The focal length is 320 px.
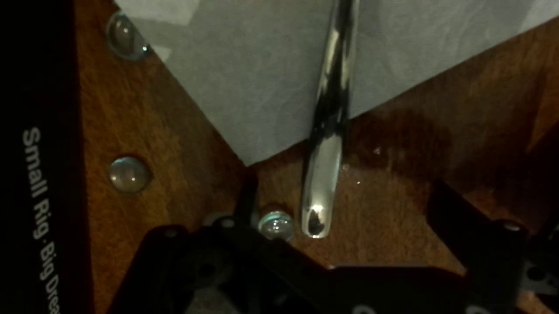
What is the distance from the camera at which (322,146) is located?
0.14 m

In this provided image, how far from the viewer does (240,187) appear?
156 millimetres

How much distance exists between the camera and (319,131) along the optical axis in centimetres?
13.3

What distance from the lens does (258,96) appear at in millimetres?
133

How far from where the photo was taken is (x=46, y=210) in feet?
0.41

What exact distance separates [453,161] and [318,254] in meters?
0.08

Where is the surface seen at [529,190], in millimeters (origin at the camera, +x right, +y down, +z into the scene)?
(120, 16, 156)

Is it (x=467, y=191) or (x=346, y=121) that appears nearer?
(x=346, y=121)

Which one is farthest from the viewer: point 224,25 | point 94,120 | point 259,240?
point 94,120

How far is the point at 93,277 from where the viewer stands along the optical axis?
18.0cm

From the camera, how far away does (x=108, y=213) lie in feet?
0.53

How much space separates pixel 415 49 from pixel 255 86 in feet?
0.21

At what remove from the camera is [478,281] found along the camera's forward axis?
0.262 feet

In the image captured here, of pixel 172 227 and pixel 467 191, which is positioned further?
pixel 467 191

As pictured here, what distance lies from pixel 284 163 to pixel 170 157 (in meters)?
0.05

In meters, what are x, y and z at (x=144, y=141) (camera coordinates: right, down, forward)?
(-0.062, -0.008, 0.145)

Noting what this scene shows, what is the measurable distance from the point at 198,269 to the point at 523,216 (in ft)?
0.52

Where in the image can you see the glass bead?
(276, 226)
